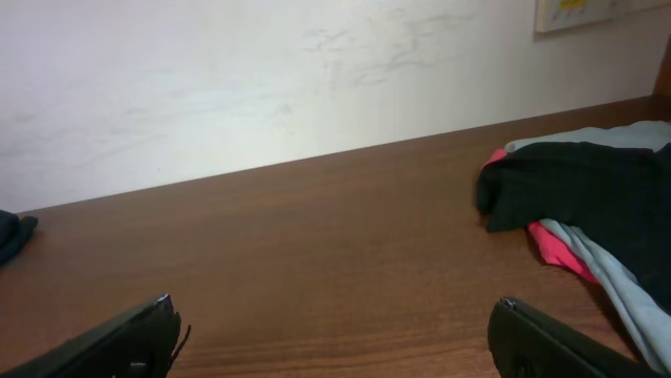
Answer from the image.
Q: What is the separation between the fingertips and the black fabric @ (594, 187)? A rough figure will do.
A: 36 cm
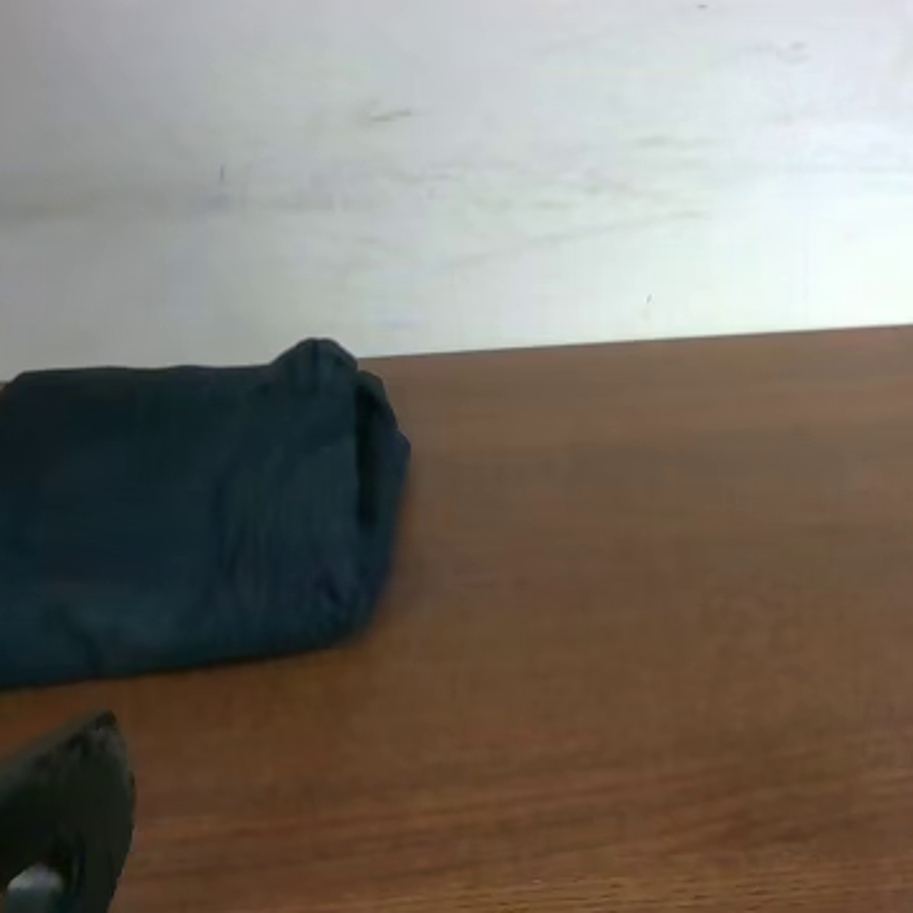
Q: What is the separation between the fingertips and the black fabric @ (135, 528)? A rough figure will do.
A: 33 cm
